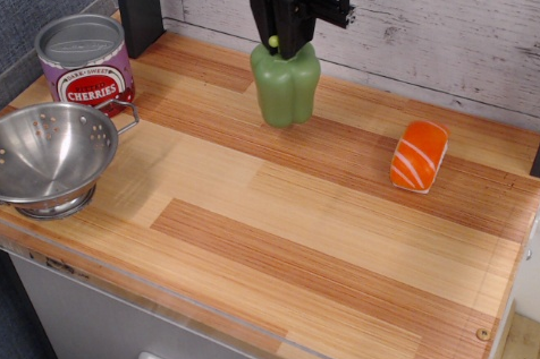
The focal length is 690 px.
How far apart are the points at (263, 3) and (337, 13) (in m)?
0.05
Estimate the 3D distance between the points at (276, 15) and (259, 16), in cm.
1.3
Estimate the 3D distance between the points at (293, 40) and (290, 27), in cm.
1.0
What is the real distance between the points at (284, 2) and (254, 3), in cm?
2.7
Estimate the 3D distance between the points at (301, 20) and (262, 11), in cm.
2.7
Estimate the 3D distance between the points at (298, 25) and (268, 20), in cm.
2.7
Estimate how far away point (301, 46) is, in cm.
45.7
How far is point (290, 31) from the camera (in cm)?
43.0
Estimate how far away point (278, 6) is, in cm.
42.1
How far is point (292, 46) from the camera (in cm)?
44.1
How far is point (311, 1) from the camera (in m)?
0.41
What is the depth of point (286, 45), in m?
0.44
